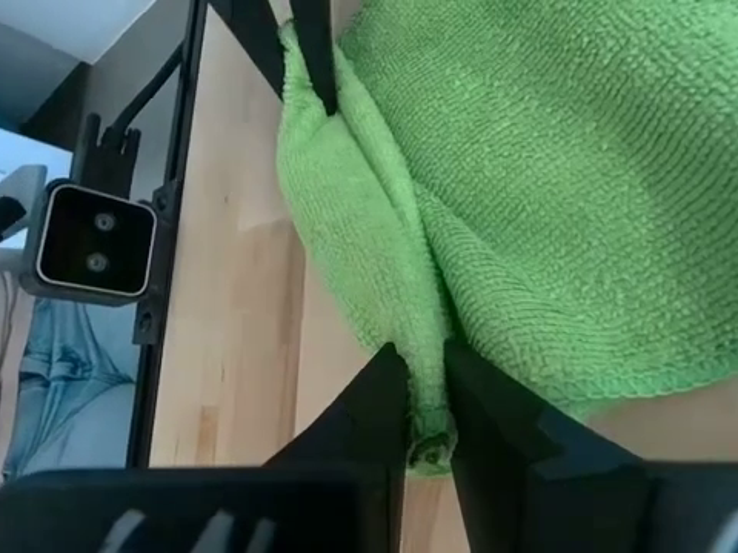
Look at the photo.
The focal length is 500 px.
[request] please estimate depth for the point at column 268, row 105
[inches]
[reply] Roughly 8.1 inches from the viewpoint.
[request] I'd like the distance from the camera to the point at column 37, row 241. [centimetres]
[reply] It's about 20.0 centimetres away.
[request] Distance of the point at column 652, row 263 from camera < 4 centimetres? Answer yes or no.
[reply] no
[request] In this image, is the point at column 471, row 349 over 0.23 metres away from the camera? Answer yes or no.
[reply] no
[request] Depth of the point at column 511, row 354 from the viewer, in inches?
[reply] The depth is 4.0 inches.
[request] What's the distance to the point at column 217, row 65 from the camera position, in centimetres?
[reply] Looks like 24.3 centimetres.
